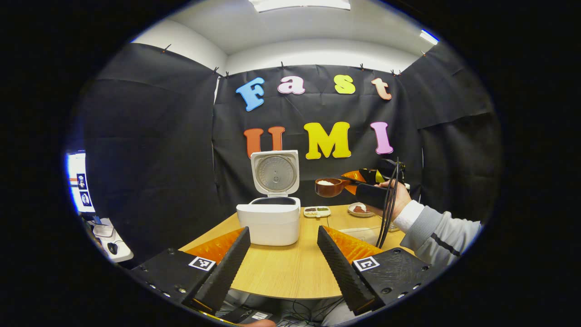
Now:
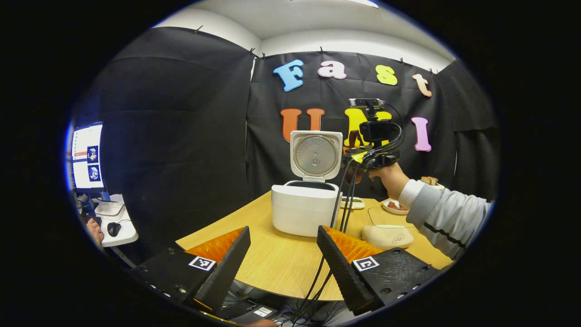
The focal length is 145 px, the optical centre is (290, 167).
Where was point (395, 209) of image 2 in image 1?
[361, 212]
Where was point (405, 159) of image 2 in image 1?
[366, 164]
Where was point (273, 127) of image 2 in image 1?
[238, 148]
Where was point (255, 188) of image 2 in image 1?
[227, 207]
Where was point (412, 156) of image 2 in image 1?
[373, 160]
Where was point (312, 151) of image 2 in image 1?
[272, 170]
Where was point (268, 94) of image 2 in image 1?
[232, 115]
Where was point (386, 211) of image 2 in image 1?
[352, 216]
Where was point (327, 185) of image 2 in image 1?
[290, 199]
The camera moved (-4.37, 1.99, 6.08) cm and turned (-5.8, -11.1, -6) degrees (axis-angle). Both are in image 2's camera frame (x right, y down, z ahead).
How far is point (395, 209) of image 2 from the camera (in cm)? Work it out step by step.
Match in image 1: (361, 212)
Lens distortion: too large to triangulate
Estimated depth ≈ 53.1 cm
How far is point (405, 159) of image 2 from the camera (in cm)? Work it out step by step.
Match in image 1: (366, 164)
Lens distortion: too large to triangulate
Estimated depth ≈ 75.7 cm
